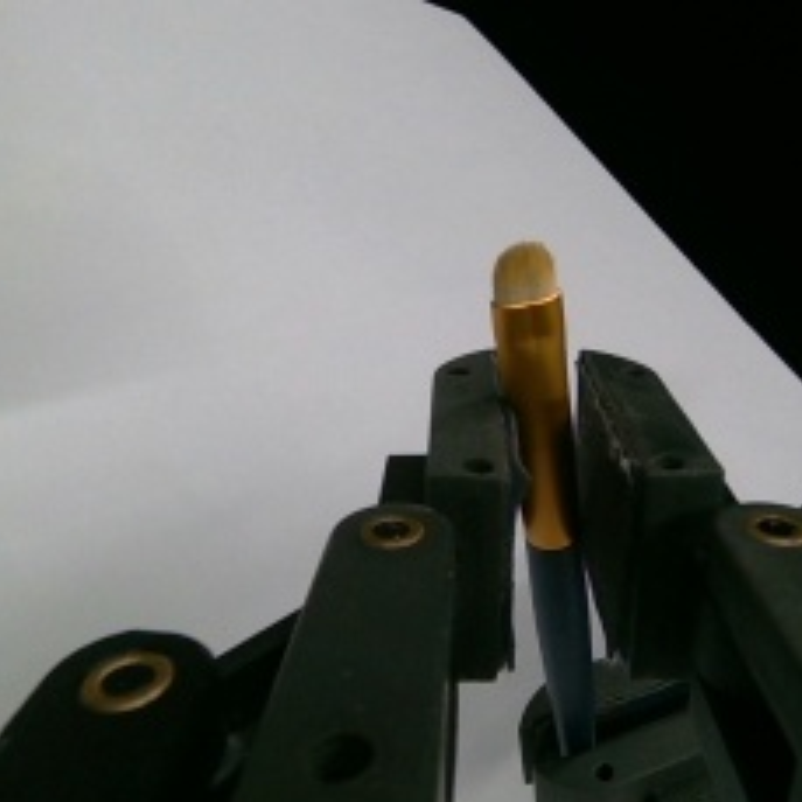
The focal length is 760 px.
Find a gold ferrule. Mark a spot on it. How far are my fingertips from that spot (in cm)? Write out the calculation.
Where the fingertips would meet: at (523, 387), depth ≈ 10.8 cm
Gold ferrule: at (530, 323), depth ≈ 9.5 cm
Ahead = object depth − fingertip depth = 9.5 − 10.8 = -1.3 cm
Right of the fingertips ≈ 0.0 cm
Down from the fingertips ≈ -0.7 cm
Distance = √(ahead² + right² + down²) = √((-1.3)² + 0.0² + (-0.7)²) = 1.5 cm
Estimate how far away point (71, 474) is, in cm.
17.9
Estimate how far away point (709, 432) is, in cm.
37.0
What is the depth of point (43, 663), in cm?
15.2
